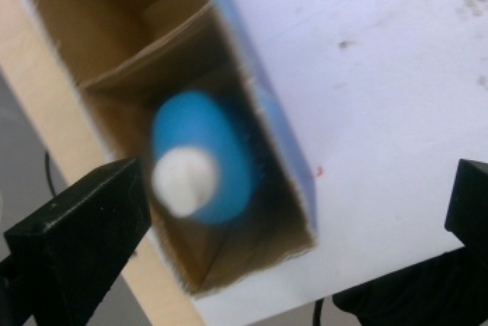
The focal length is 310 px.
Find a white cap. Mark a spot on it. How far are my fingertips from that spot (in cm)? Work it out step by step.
Where the fingertips would meet: pixel (292, 177), depth ≈ 11.4 cm
White cap: pixel (184, 181), depth ≈ 14.4 cm
Ahead = object depth − fingertip depth = 14.4 − 11.4 = 3.0 cm
Right of the fingertips ≈ -4.8 cm
Down from the fingertips ≈ 0.4 cm
Distance = √(ahead² + right² + down²) = √(3.0² + (-4.8)² + 0.4²) = 5.7 cm
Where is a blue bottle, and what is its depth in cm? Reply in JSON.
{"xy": [208, 176], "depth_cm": 15.2}
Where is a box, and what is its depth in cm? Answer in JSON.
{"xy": [156, 52], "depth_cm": 17.7}
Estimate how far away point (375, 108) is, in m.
0.32
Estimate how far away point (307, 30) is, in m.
0.32
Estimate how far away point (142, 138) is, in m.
0.22
